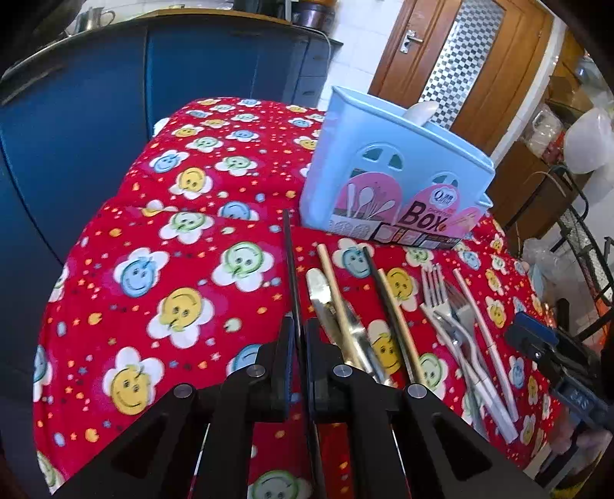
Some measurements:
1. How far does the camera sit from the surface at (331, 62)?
1087 millimeters
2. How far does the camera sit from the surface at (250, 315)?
137 millimeters
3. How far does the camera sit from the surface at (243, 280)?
149 millimeters
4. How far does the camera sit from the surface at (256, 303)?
142 millimeters
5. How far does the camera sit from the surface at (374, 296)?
167 millimeters
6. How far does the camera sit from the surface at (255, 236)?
174 millimeters
